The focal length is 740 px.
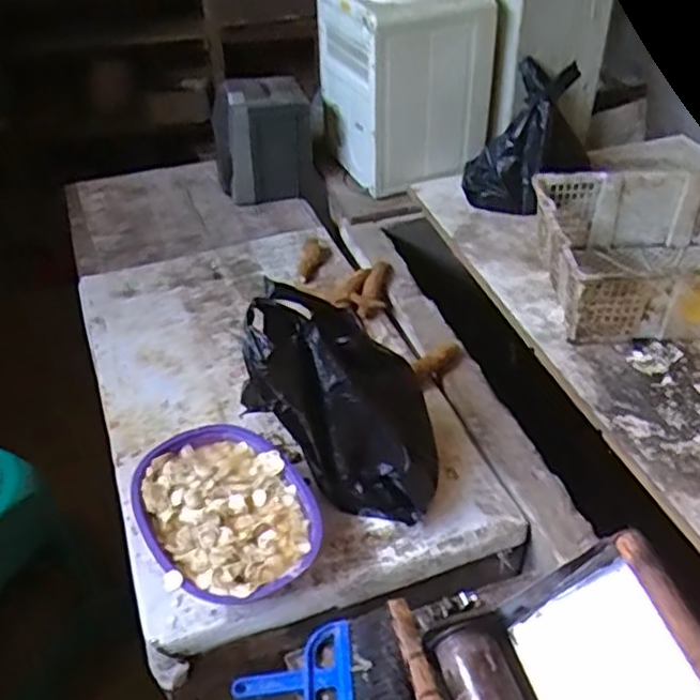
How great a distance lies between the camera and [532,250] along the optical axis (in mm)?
1589

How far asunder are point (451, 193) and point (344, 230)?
27.2 cm

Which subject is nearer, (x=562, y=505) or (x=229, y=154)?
(x=562, y=505)

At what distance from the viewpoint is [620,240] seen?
155.3cm

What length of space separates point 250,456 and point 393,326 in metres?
0.457

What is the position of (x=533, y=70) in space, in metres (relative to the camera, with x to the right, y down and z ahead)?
(0.406, -0.619, 1.640)

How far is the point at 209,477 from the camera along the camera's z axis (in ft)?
3.544

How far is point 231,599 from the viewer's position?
94.5 cm

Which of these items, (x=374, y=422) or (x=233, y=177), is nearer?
(x=374, y=422)

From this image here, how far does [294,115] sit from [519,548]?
4.271 feet

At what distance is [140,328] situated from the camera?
59.41 inches

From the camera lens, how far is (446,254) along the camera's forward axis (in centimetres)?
161.6

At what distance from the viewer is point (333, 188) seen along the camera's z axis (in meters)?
1.832

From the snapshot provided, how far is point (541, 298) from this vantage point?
1.405 metres

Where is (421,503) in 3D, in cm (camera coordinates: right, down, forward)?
(10.7, 23.0, 111.1)

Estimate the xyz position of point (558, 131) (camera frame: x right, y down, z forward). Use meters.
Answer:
(0.447, -0.470, 1.592)

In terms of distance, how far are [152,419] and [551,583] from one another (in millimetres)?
822

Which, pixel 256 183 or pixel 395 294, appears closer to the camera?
pixel 395 294

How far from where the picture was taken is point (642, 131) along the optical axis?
7.015ft

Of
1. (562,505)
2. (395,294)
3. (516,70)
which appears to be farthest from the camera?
(516,70)

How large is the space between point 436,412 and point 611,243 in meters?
0.598

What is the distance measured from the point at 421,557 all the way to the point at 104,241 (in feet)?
4.166

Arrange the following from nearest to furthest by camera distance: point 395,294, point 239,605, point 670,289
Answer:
point 239,605, point 670,289, point 395,294
